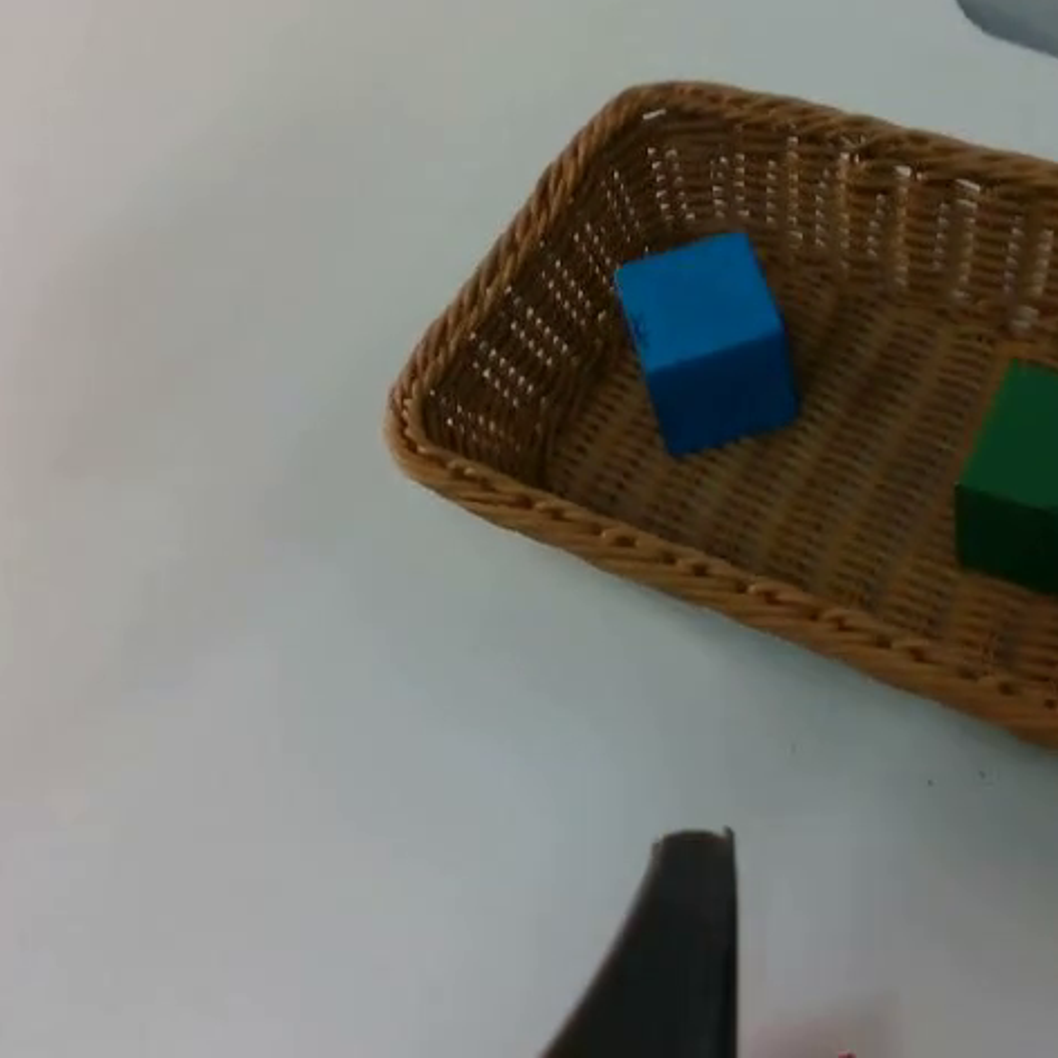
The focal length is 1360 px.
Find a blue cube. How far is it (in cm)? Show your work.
Position in the image: (707, 344)
Edges: (680, 244), (740, 437)
Size in pixels = √((740 - 680)² + (437 - 244)²) = 202 px
True size ≈ 7.0 cm
Depth = focal length · true size / size in pixels = 1360 · 7.0 / 202 = 47.1 cm
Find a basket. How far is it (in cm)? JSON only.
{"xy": [653, 554], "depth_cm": 41.4}
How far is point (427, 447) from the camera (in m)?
0.444
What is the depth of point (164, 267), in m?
0.600
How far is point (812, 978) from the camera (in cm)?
40.4
